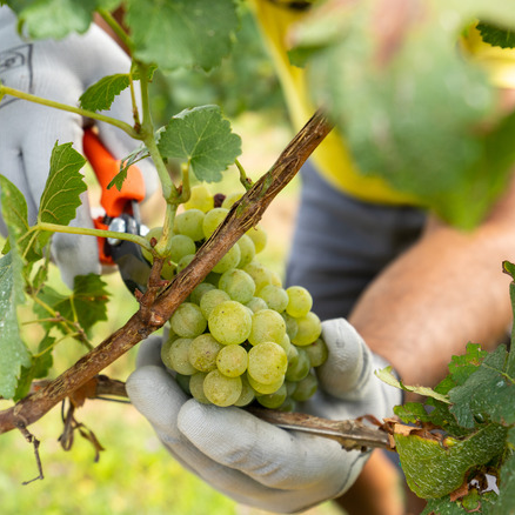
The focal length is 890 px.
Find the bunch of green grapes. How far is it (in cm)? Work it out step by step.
Pixel: (240, 322)
Edges: (193, 188), (278, 407)
Span in the image = sqrt((278 - 193)^2 + (407 - 188)^2) = 235 px
Actual span: about 13.4 cm
Distance from the camera = focal length * actual span / span in the image = 890 * 13.4 / 235 = 50.7 cm
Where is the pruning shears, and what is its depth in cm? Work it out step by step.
Pixel: (119, 214)
Edges: (91, 128), (138, 289)
Span in the image = sqrt((138 - 91)^2 + (289 - 128)^2) = 168 px
Actual span: about 11.3 cm
Distance from the camera = focal length * actual span / span in the image = 890 * 11.3 / 168 = 59.9 cm
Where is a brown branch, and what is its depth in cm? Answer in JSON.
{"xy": [147, 307], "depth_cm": 46.7}
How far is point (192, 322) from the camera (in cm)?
49.8
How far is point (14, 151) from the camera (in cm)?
62.8
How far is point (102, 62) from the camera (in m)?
0.699
